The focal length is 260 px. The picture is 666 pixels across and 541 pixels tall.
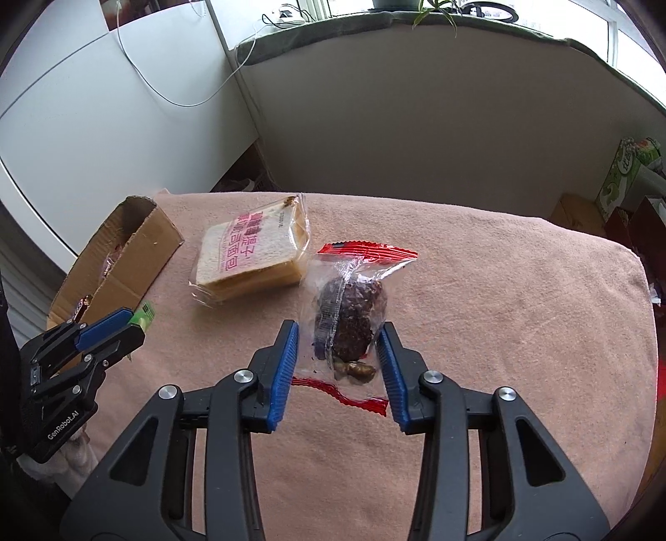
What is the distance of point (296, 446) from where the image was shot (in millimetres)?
143

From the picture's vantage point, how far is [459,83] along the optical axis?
42.2 centimetres

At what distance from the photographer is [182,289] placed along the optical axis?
249 millimetres

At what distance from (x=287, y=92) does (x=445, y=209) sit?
0.59 m

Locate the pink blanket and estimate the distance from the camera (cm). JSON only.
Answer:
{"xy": [499, 291], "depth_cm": 17.7}

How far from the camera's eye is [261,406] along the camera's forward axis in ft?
0.22

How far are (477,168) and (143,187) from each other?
82.3 centimetres

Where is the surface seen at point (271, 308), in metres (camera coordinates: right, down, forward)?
(-0.055, 0.039, 0.214)

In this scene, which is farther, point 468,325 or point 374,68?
point 374,68

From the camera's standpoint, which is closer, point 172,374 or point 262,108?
point 172,374

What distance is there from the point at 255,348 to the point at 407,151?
63.1cm

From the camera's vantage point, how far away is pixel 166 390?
0.06m

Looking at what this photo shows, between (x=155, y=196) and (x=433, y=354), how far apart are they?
561 millimetres

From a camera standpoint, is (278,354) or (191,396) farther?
(278,354)

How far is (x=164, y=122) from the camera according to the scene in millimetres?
418

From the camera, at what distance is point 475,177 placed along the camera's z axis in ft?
2.01

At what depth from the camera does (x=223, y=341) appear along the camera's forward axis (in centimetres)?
20.3

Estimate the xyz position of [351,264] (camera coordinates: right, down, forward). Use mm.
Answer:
(8, 1, 120)
